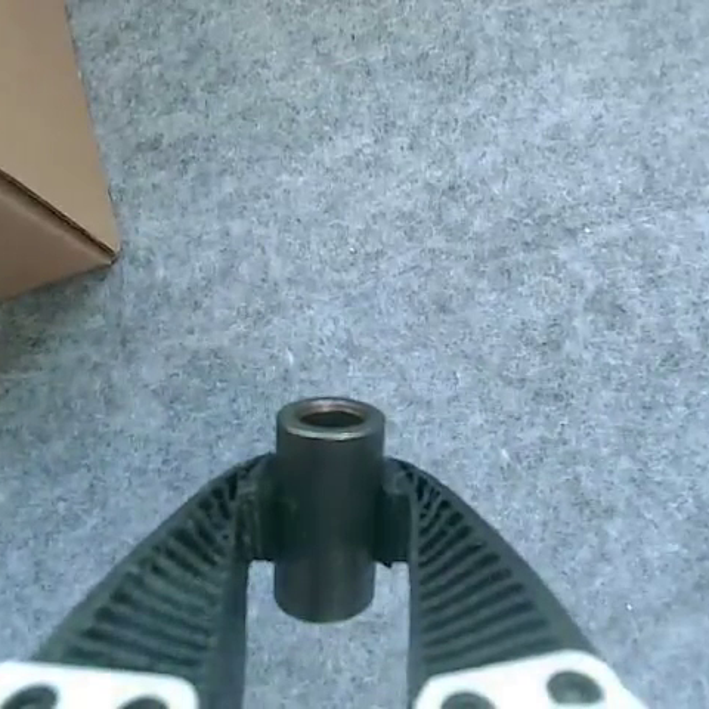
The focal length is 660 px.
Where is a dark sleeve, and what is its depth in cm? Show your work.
Position in the image: (330, 442)
Edges: (328, 398), (328, 621)
Size in the image = 621 - 398 = 223 px
Real size ≈ 4.0 cm
Distance from the camera = focal length · real size / size in the image = 660 · 4.0 / 223 = 11.8 cm
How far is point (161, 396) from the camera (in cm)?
19.3
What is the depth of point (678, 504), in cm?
16.4
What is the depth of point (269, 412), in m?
0.186
